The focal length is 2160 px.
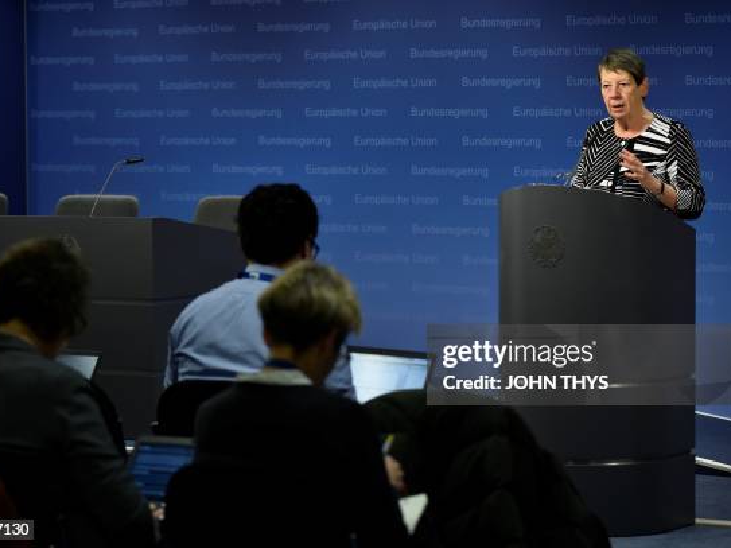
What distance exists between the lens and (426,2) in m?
14.5

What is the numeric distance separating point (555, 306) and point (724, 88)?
659 cm

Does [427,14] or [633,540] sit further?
[427,14]

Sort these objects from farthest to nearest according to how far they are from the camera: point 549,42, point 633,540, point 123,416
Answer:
point 549,42 > point 123,416 > point 633,540

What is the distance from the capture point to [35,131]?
1634 centimetres

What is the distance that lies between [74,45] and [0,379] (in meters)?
12.6

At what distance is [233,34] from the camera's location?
1540cm

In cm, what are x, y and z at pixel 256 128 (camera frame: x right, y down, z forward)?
(-78, -104, 1539)

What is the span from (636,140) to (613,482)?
3.91ft

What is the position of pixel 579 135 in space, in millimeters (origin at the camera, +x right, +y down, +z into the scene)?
(1379, -893, 13930)

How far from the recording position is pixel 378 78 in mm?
14751

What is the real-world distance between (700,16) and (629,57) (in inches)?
246

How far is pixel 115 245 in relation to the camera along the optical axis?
8.60 m

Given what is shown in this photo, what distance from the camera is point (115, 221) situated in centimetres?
860

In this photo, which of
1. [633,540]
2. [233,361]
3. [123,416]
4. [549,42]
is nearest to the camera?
[233,361]

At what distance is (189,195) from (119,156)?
26.5 inches

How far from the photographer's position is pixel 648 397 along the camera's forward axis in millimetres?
7150

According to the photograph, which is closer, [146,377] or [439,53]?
[146,377]

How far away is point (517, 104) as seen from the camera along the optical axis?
1421 cm

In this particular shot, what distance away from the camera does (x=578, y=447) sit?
280 inches

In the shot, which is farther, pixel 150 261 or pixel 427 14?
pixel 427 14

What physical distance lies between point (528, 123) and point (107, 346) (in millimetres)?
6111

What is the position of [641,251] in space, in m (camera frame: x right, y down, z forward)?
(0.89, -0.07, 7.00)
